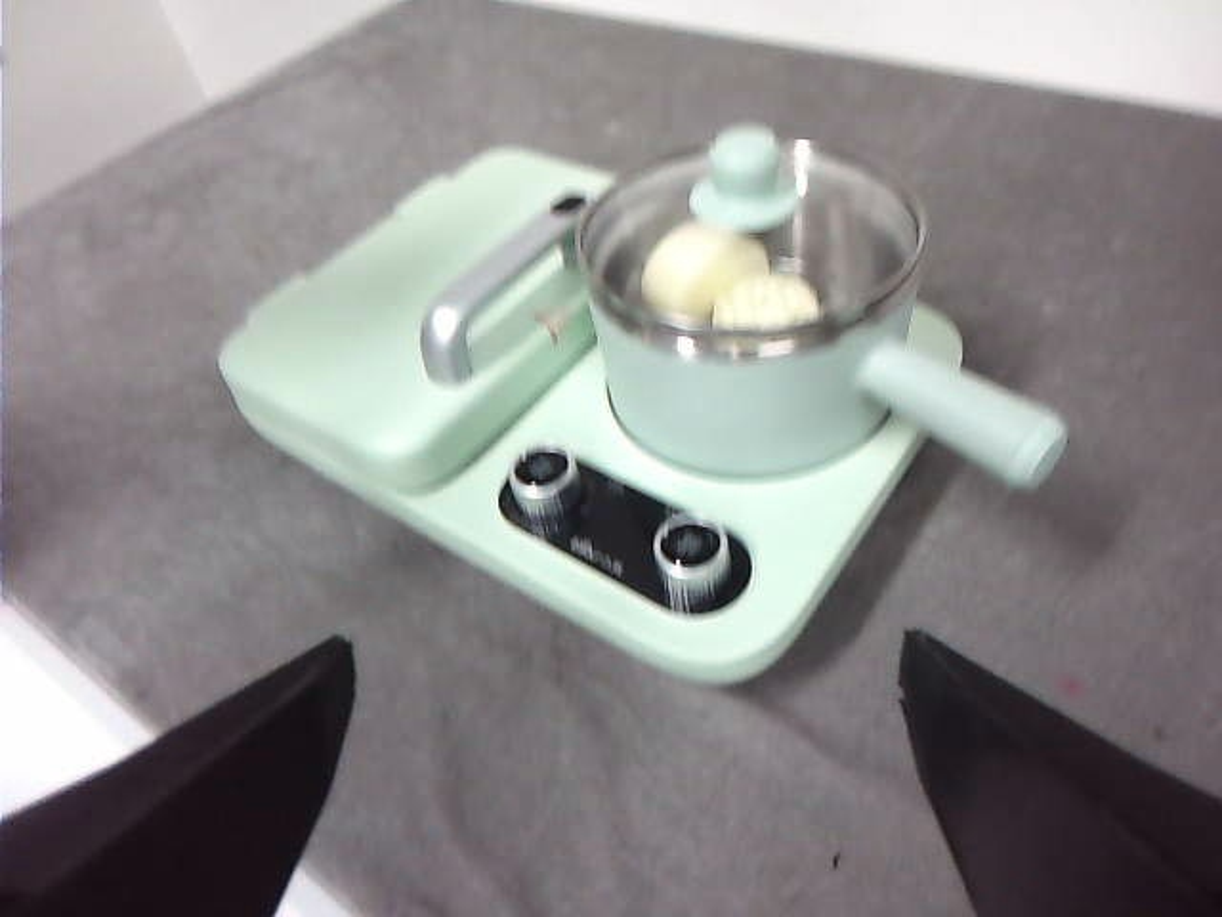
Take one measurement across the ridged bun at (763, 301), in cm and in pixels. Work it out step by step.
Real size ≈ 4.8 cm
Endpoints: (715, 301), (818, 301)
Size in the image = 818 - 715 = 103 px
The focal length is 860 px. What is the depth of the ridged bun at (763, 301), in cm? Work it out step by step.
Distance from the camera = focal length · real size / size in the image = 860 · 4.8 / 103 = 40.1 cm
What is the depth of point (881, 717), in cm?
38.7
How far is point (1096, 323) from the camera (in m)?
0.534
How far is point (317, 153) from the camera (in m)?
0.792
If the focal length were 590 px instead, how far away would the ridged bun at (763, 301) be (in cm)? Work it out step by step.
Distance from the camera = focal length · real size / size in the image = 590 · 4.8 / 103 = 27.5 cm
